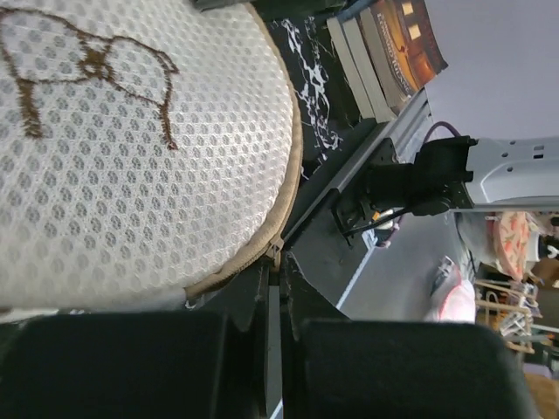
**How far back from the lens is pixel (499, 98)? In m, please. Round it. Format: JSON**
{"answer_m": 0.61}

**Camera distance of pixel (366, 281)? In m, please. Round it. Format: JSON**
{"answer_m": 0.51}

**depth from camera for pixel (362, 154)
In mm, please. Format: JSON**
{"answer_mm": 505}

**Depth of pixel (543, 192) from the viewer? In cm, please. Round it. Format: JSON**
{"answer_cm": 35}

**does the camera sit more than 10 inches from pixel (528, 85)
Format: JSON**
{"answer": true}

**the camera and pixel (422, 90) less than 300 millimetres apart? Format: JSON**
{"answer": false}

